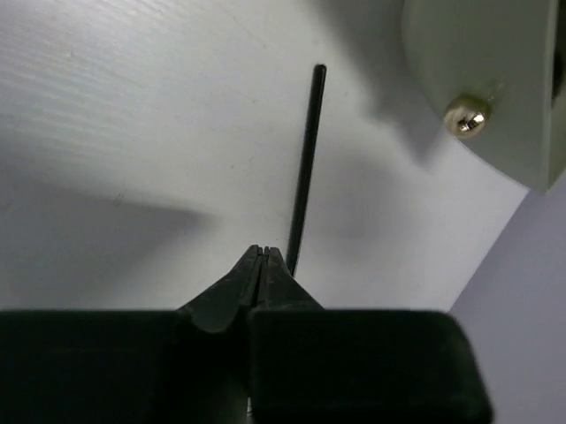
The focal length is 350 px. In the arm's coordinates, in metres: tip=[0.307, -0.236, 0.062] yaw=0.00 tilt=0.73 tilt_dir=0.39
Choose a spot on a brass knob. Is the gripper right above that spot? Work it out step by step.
Brass knob: at (466, 115)
Spot straight below the gripper: (204, 203)
Error right in the picture ~ 0.127 m
Error up in the picture ~ 0.037 m
Picture right, in the arm's axes = (cos(yaw), sin(yaw)) = (cos(0.00), sin(0.00)) = (1.000, 0.000)
Picture up, in the arm's axes = (-sin(yaw), cos(yaw)) = (0.000, 1.000)
Move = error right * picture right + error up * picture up = 0.127 * (1.000, 0.000) + 0.037 * (0.000, 1.000) = (0.127, 0.037) m
Goal = tip + move = (0.307, -0.236) + (0.127, 0.037) = (0.434, -0.199) m
Length of the move = sqrt(0.127**2 + 0.037**2) = 0.132 m
Lined up (within 0.02 m)? 0.132 >= 0.02, so no
